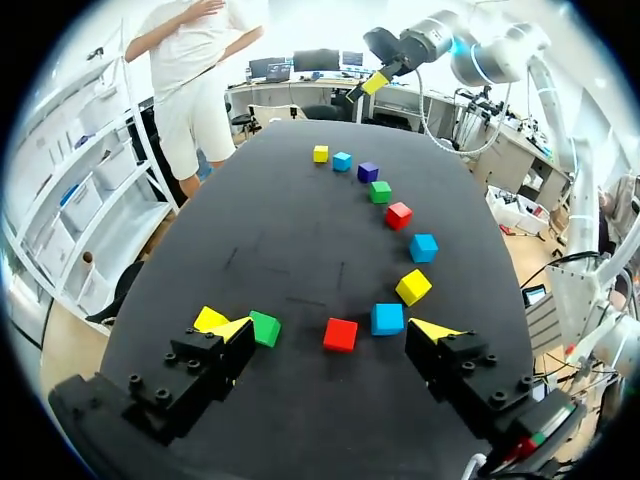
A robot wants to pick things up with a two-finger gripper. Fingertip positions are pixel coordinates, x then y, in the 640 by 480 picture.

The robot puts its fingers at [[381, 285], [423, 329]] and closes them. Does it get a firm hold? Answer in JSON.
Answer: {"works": false, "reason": "slips"}

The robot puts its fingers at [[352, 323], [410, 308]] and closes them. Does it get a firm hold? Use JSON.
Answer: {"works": false, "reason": "blocked"}

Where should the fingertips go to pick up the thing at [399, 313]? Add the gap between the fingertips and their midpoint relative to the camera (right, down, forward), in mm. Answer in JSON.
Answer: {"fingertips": [[362, 323], [404, 322]], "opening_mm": 53, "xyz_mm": [65, 93, 232]}

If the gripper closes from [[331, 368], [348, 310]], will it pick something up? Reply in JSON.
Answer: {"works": true}

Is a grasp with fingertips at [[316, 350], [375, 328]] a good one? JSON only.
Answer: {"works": false, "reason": "blocked"}

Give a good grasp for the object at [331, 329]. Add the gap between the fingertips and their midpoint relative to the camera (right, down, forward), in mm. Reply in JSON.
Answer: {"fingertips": [[316, 333], [361, 342]], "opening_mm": 52, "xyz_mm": [11, 105, 220]}

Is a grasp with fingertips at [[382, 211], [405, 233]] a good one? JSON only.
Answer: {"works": true}

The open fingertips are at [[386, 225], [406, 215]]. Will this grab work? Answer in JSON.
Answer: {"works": true}

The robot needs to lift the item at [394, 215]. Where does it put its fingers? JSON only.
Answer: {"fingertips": [[374, 219], [419, 225]]}

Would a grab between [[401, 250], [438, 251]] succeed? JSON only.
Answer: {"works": true}

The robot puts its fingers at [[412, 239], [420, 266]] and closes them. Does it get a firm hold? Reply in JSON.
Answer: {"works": true}

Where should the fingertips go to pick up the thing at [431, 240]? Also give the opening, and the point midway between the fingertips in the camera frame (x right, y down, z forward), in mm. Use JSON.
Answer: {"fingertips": [[398, 237], [445, 262]], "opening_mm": 85, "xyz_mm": [142, 8, 303]}

